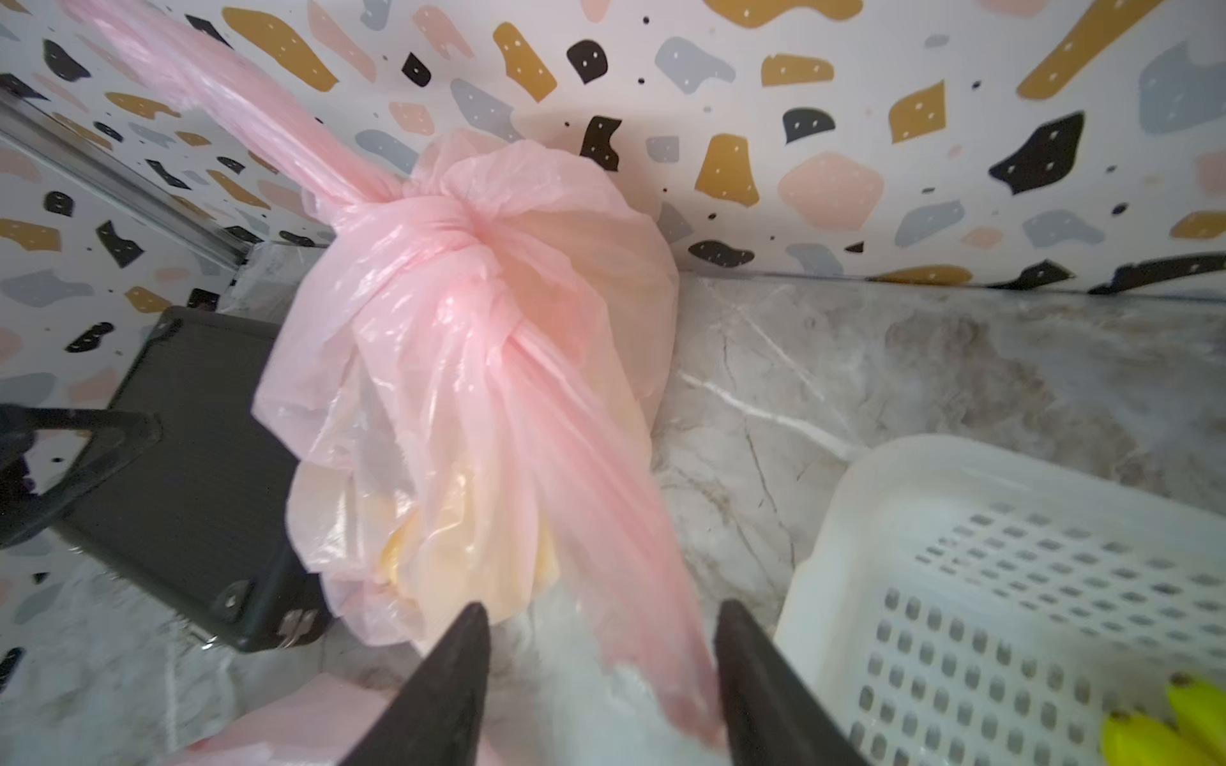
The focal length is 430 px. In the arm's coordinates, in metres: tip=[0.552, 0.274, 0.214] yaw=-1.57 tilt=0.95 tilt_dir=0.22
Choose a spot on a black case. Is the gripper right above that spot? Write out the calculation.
Black case: at (181, 522)
Going straight down, the gripper lands at: (698, 614)
Error right in the picture: about -0.365 m
Error up in the picture: about 0.053 m
Picture right, in the arm's axes = (cos(yaw), sin(yaw)) = (cos(-1.57), sin(-1.57)) = (0.001, -1.000)
Picture up, in the arm's axes = (-sin(yaw), cos(yaw)) = (1.000, 0.001)
Move = error right * picture right + error up * picture up = -0.365 * (0.001, -1.000) + 0.053 * (1.000, 0.001) = (0.053, 0.365) m
Goal = tip + move = (0.552, 0.274) + (0.053, 0.365) = (0.605, 0.639) m
Distance to move = sqrt(0.053^2 + 0.365^2) = 0.369 m
Lined up (within 0.02 m)? 0.369 >= 0.02, so no
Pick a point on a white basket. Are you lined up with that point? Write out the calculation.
White basket: at (1006, 594)
Going straight down, the gripper lands at: (698, 614)
Error right in the picture: about 0.142 m
Error up in the picture: about 0.009 m
Picture right, in the arm's axes = (cos(yaw), sin(yaw)) = (cos(-1.57), sin(-1.57)) = (0.001, -1.000)
Picture up, in the arm's axes = (-sin(yaw), cos(yaw)) = (1.000, 0.001)
Move = error right * picture right + error up * picture up = 0.142 * (0.001, -1.000) + 0.009 * (1.000, 0.001) = (0.009, -0.142) m
Goal = tip + move = (0.552, 0.274) + (0.009, -0.142) = (0.561, 0.132) m
Distance to move = sqrt(0.009^2 + (-0.142)^2) = 0.142 m
Lined up (within 0.02 m)? 0.142 >= 0.02, so no
